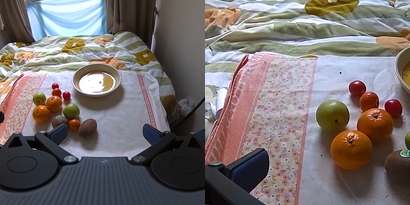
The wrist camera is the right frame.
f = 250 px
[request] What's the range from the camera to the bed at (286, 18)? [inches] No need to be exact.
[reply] 43 inches
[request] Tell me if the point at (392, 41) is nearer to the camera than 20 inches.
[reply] nope
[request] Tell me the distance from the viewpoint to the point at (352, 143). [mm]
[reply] 345 millimeters
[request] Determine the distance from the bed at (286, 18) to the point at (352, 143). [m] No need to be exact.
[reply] 0.89 meters
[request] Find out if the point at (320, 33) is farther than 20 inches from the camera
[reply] yep
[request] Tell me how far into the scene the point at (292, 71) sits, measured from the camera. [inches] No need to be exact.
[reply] 22 inches
